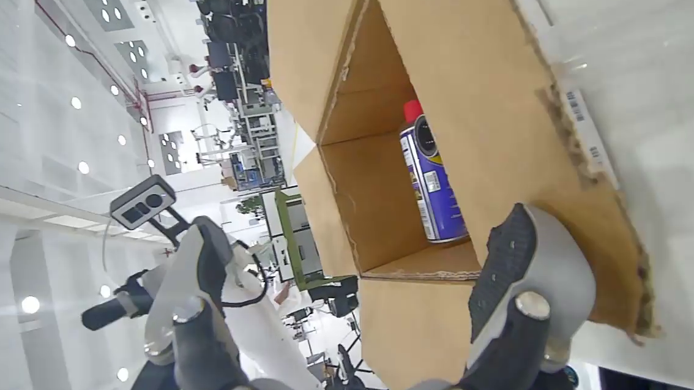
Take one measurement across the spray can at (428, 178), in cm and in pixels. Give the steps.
True span ≈ 19.4 cm
Edges: (404, 106), (449, 242)
Span in pixels = √((449 − 404)² + (242 − 106)²) = 143 px
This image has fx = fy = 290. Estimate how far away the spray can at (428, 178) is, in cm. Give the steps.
Depth = focal length × true span ÷ span in pixels = 290 × 19.4 ÷ 143 = 39.3 cm
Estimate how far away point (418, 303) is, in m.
0.265
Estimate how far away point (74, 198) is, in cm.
449.2
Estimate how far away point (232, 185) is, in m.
6.317
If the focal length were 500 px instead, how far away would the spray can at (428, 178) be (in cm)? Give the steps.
Depth = focal length × true span ÷ span in pixels = 500 × 19.4 ÷ 143 = 67.8 cm
